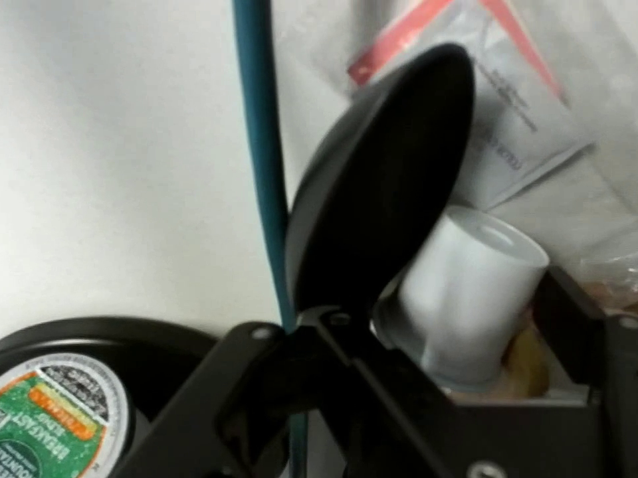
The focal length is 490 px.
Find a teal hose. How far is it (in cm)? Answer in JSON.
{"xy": [260, 133], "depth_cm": 13.6}
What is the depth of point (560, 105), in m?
0.15
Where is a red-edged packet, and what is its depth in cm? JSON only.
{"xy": [506, 126], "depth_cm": 15.2}
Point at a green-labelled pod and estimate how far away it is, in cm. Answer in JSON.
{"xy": [34, 431], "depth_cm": 14.9}
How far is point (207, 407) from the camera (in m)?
0.09
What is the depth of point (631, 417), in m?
0.08
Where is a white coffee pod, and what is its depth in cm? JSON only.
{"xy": [476, 293], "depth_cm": 14.6}
